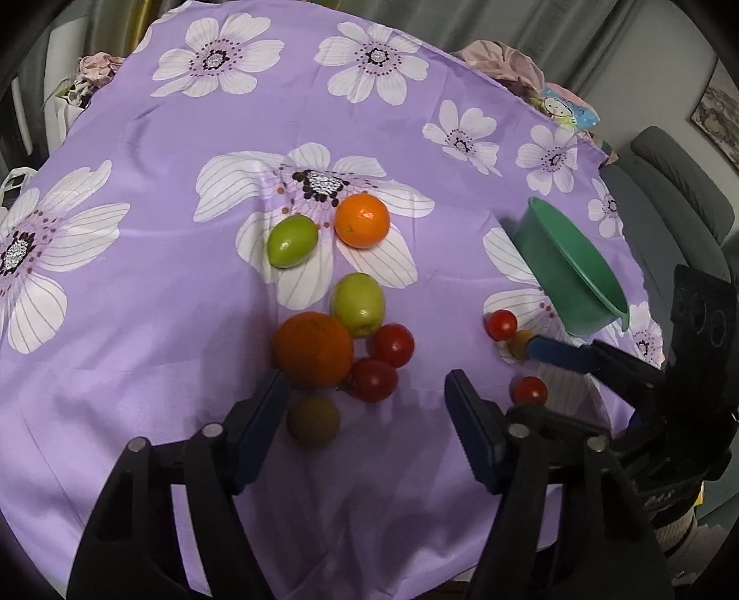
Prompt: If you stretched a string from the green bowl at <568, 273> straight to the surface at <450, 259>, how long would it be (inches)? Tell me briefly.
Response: Just about 5.2 in.

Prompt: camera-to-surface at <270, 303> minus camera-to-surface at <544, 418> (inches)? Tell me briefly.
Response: 2.8 in more distance.

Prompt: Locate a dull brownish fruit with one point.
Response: <313, 420>

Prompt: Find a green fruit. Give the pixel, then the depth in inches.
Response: <358, 304>, 6.5 in

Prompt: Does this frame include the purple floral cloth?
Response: yep

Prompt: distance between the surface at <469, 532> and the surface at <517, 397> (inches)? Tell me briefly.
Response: Approximately 4.4 in.

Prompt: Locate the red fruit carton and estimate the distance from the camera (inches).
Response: No red fruit carton in view, so I can't say.

